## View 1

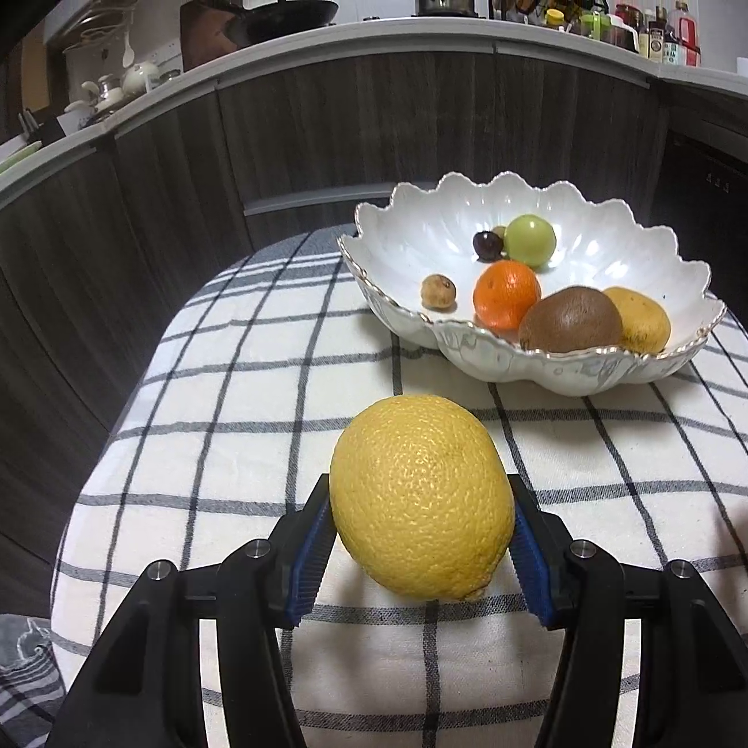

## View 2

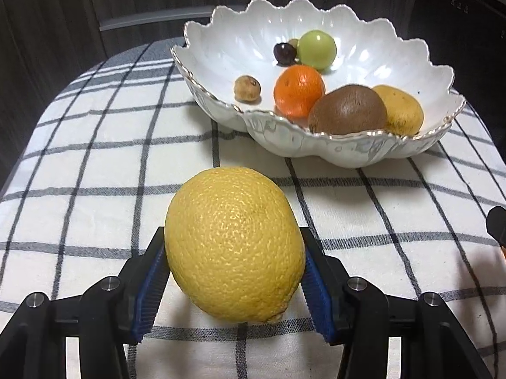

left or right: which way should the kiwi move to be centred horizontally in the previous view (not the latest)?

left

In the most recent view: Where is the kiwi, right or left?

right

